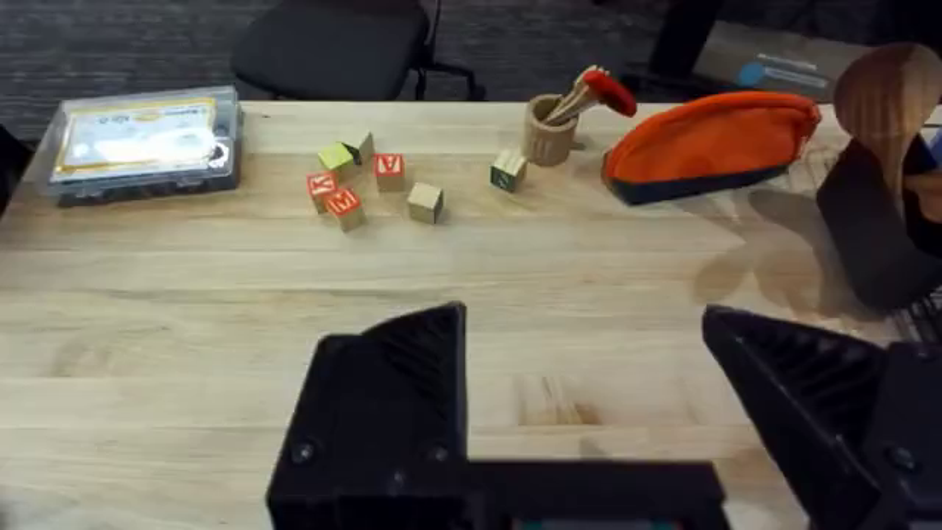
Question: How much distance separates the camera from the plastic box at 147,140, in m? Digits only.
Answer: 0.601

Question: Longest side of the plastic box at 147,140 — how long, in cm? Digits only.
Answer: 23.5

